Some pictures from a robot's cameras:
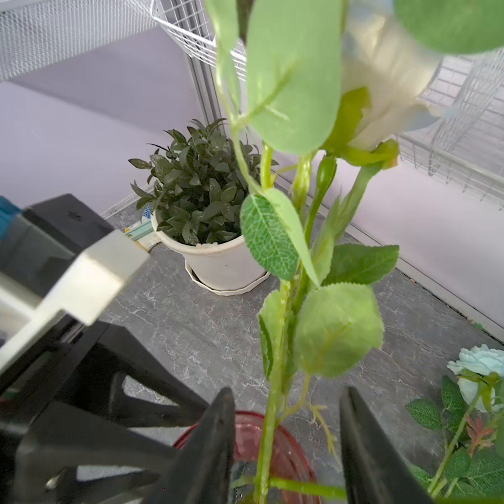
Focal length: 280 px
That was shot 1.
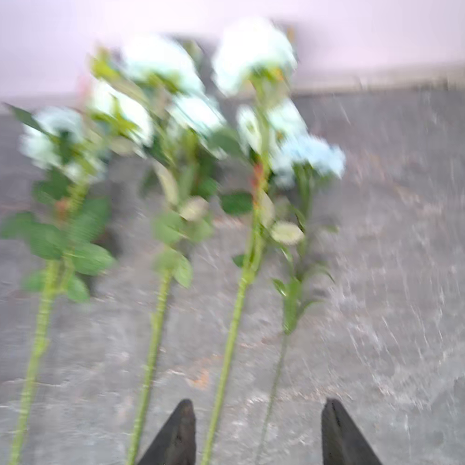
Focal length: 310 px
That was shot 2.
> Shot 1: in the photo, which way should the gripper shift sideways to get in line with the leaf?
right
